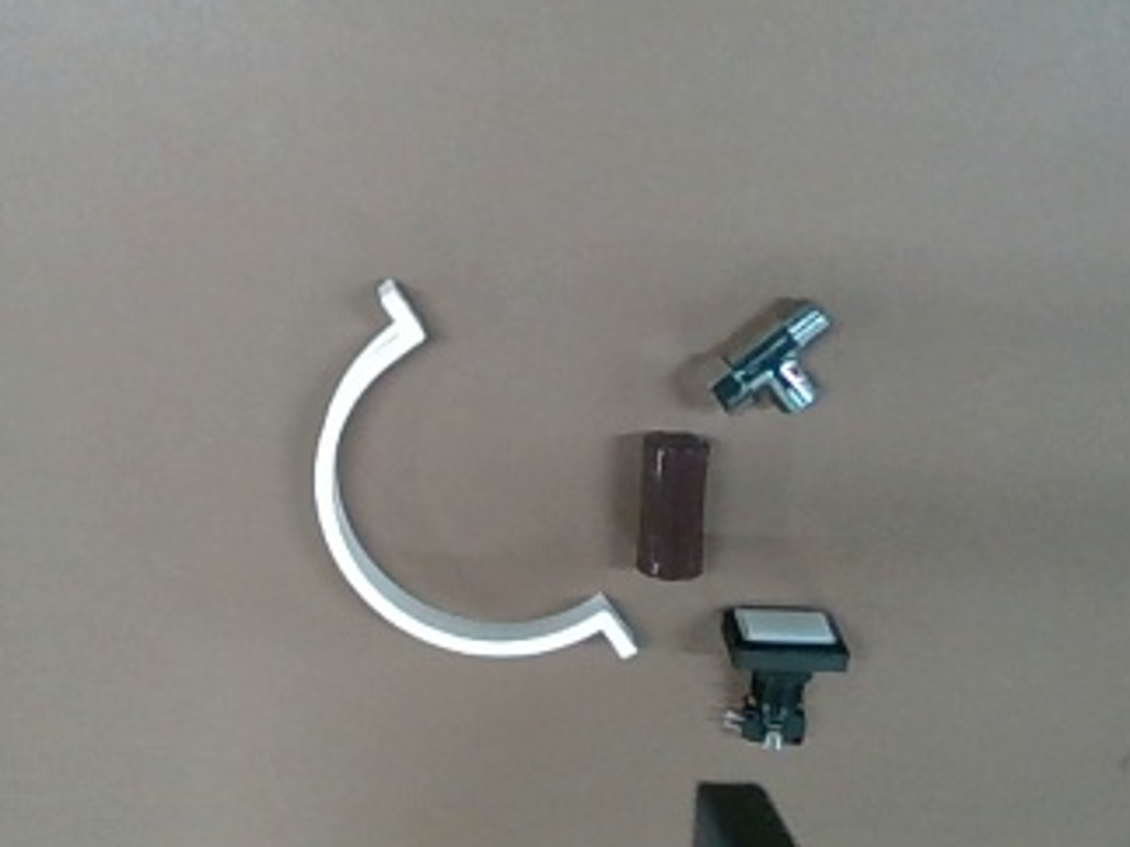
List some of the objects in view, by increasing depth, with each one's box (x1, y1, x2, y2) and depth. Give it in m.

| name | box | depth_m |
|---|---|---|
| dark brown cylinder | [637, 430, 714, 581] | 0.594 |
| black electronic component | [721, 606, 850, 752] | 0.597 |
| white curved plastic part | [315, 280, 637, 658] | 0.610 |

